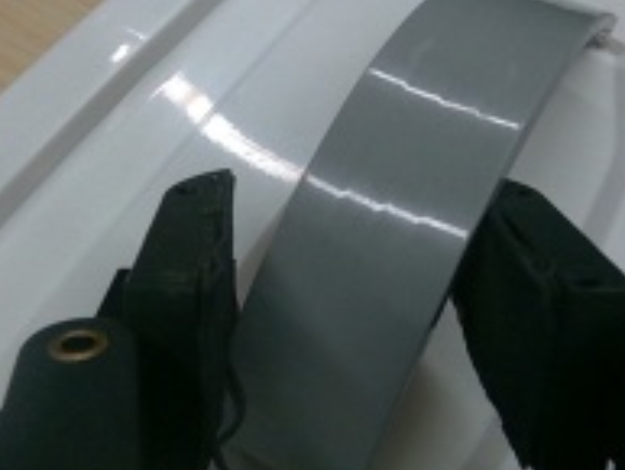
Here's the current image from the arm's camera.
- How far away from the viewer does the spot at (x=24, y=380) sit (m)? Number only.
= 0.065
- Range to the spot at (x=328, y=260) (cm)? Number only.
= 9.7
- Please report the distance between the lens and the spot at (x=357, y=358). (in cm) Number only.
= 9.4
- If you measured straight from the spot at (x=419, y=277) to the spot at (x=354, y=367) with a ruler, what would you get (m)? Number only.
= 0.015
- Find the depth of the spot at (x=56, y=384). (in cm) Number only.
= 6.4
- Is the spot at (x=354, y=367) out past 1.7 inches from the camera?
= yes
